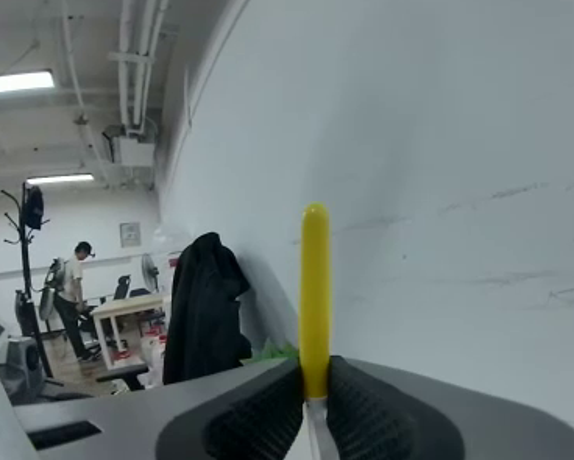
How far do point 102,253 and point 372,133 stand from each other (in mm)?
6592

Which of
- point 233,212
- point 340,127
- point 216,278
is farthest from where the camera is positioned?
point 233,212

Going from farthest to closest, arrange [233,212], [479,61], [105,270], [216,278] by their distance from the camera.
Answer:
[105,270], [233,212], [216,278], [479,61]

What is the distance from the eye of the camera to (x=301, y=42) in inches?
22.49

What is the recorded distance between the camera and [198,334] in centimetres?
63.5

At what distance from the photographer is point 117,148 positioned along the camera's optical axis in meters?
3.311

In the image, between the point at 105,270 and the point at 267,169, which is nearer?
the point at 267,169

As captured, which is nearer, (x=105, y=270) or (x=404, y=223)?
(x=404, y=223)

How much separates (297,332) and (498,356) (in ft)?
1.798

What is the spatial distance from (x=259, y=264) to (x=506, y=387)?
2.560 ft

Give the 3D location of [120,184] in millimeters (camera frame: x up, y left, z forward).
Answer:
(1125, 4105, 5244)

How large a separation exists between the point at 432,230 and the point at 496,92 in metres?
0.221

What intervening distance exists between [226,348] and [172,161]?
2.845 meters

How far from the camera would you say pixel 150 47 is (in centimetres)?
163.5

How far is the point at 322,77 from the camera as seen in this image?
51.3 centimetres

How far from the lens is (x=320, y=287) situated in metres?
0.097

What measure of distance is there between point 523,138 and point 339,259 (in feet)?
1.312

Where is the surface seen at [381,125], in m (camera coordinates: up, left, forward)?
(0.193, -0.168, 0.390)

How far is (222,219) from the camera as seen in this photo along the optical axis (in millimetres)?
1218

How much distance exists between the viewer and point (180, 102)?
228.2cm

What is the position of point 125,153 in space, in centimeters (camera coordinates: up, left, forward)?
(124.2, 263.6, 342.3)

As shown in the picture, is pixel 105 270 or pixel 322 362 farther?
pixel 105 270

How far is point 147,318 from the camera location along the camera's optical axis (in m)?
3.482
